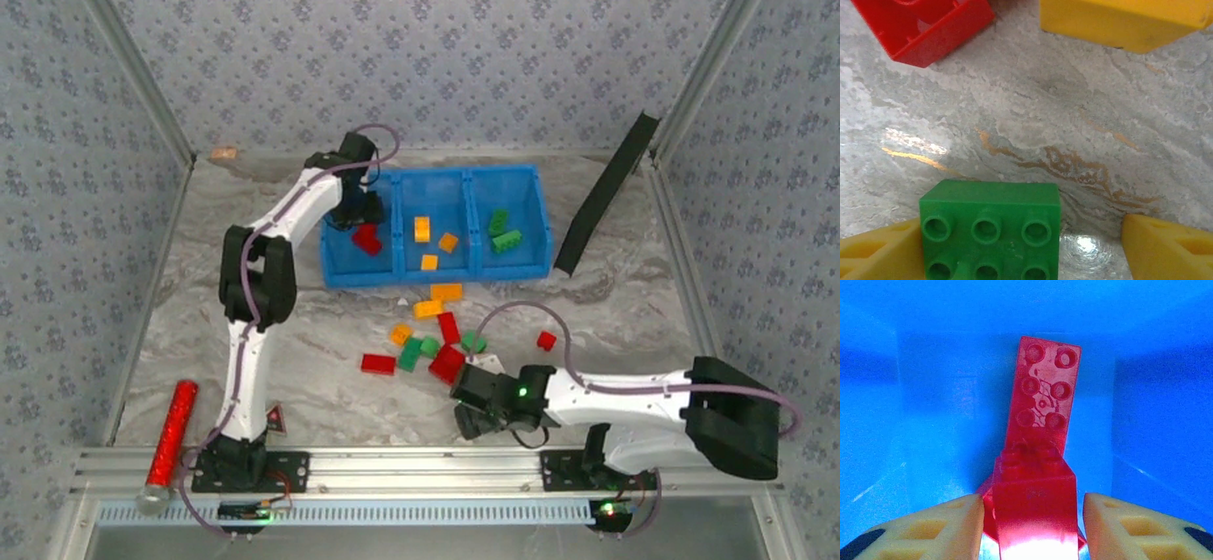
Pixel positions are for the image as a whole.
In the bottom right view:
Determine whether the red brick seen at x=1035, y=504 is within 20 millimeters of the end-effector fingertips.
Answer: yes
